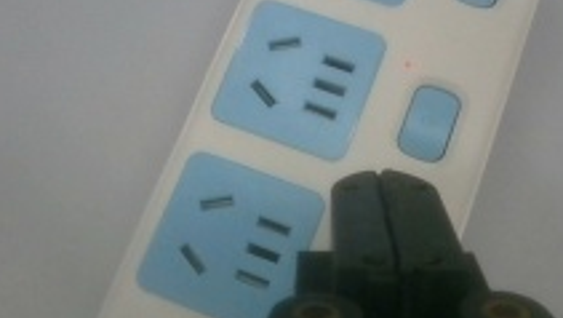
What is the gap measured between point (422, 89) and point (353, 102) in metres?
0.017

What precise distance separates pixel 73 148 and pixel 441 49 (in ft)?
0.353

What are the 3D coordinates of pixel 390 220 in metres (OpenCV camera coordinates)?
(0.017, 0.010, 0.089)

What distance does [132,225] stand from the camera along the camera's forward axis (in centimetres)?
16.6

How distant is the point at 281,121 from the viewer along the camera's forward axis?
0.454ft

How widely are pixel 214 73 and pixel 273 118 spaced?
0.74 inches

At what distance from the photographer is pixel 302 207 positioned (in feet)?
0.434

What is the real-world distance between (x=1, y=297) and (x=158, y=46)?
0.084 m

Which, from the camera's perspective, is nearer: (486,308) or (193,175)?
(486,308)

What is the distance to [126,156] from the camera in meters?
0.172

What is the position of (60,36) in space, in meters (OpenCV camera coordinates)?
(-0.067, -0.037, 0.184)

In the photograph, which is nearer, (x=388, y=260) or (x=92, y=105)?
(x=388, y=260)

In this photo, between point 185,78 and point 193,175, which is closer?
point 193,175

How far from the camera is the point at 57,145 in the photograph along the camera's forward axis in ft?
0.573

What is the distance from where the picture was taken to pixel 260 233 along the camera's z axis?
0.132 metres

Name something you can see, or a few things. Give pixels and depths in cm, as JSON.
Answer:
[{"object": "strip", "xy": [297, 100], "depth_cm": 13.9}]

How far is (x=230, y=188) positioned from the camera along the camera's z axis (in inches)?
5.32

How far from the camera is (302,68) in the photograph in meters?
0.142
